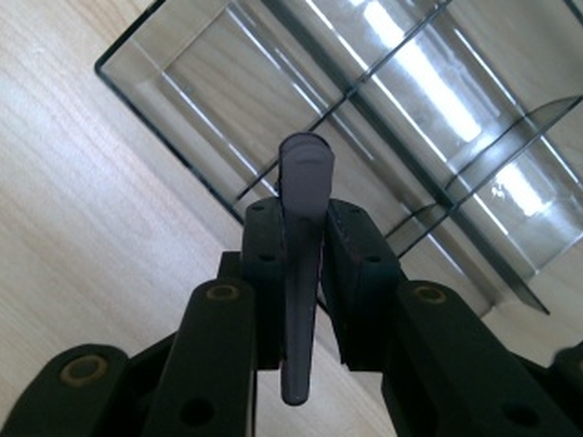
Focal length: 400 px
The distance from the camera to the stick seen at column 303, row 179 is 8 centimeters.
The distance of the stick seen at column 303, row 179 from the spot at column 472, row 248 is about 13 centimeters.
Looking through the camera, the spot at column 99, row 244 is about 17 centimeters away.
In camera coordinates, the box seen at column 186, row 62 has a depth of 16 centimeters.
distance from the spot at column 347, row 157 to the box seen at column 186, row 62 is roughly 8 centimeters
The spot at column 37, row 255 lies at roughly 17 centimeters from the camera.
